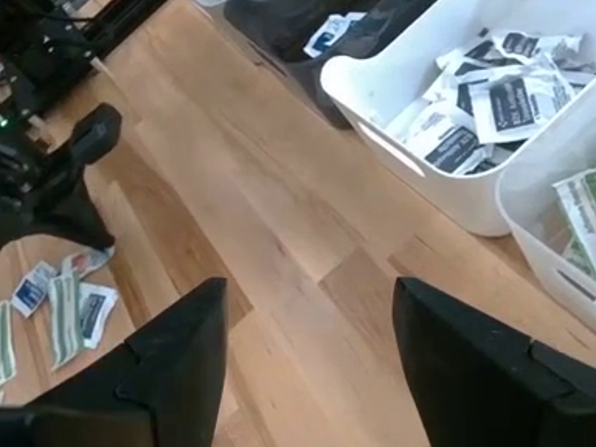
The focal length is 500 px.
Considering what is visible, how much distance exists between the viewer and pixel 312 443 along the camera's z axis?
0.288 metres

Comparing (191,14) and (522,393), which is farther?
(191,14)

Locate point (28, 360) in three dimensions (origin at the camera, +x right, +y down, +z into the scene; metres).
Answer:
(-0.232, 0.118, 0.420)

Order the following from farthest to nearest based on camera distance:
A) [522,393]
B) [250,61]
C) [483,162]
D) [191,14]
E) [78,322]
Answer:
[191,14], [250,61], [78,322], [483,162], [522,393]

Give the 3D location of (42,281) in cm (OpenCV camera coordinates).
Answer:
(-24.1, 5.5, 46.1)

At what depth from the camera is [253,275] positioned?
1.189 feet

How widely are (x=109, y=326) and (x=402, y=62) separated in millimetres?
301

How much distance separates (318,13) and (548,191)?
0.935ft

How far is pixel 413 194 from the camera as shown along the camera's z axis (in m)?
0.338

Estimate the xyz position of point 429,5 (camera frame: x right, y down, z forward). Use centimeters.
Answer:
(8.7, -14.5, 33.4)

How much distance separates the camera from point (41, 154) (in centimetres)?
39.2

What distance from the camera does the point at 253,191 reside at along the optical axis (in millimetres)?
402

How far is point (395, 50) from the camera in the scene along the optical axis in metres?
0.335

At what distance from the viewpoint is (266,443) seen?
300 mm

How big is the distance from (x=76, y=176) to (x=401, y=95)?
26.4 centimetres

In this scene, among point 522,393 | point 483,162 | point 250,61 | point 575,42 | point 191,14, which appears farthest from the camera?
point 191,14

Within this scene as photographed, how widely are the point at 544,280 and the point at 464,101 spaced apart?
0.123 metres

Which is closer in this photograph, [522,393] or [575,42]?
[522,393]

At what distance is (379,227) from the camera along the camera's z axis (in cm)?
33.7

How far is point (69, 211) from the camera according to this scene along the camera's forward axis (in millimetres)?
406

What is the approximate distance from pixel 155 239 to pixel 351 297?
0.189m

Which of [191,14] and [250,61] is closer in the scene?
[250,61]
